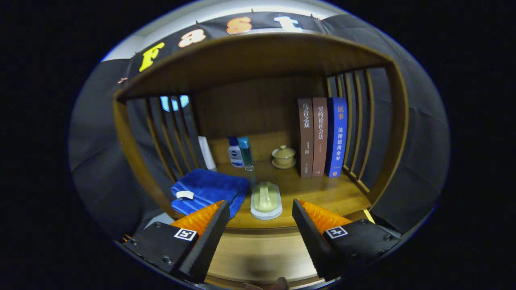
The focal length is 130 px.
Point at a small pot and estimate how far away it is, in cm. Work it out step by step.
Location: (284, 154)
Edges: (273, 156), (293, 156)
Size in pixels = 293 - 273 = 20 px
Physical size ≈ 6.9 cm
Distance from the camera = focal length * physical size / size in pixels = 130 * 6.9 / 20 = 44.9 cm
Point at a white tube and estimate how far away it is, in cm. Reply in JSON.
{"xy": [203, 143], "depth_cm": 44.6}
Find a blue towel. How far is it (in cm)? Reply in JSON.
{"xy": [214, 186], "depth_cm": 31.1}
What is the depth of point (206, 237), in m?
0.067
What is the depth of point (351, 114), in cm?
30.3
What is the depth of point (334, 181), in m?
0.344
